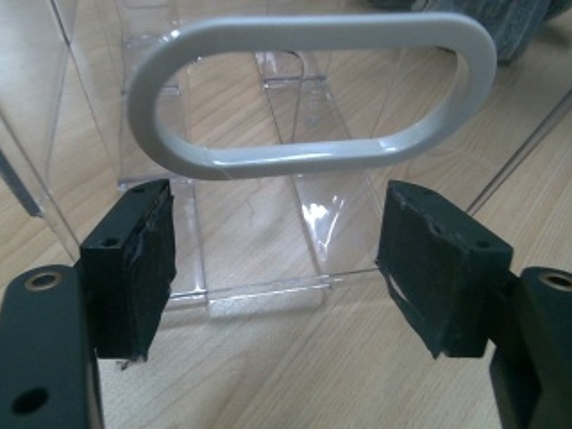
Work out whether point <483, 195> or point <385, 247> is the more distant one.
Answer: point <483, 195>
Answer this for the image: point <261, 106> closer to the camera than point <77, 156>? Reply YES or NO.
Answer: NO
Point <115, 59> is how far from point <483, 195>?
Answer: 26.4 cm
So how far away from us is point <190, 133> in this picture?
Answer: 23.9 cm
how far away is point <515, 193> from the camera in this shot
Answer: 24.3 cm
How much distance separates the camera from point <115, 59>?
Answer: 27.3 cm
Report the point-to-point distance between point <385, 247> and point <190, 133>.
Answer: 16.4 cm
